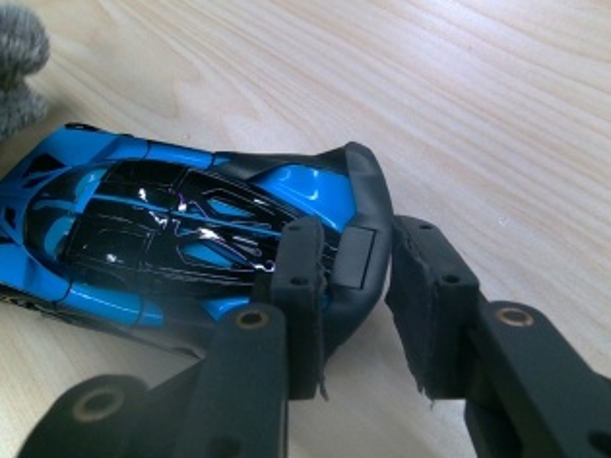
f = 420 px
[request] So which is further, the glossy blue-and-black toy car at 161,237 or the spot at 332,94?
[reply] Probably the spot at 332,94.
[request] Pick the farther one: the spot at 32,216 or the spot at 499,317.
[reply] That's the spot at 32,216.
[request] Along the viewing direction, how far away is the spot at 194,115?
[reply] The depth is 18.6 cm.
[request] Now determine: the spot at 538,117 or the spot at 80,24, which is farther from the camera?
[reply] I'd go with the spot at 80,24.
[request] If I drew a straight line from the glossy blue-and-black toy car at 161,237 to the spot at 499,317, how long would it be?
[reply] Just about 7.6 cm.
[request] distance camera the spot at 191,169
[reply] 11.5 cm, roughly.
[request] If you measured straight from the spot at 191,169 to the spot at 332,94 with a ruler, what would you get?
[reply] Around 8.8 cm, point to point.
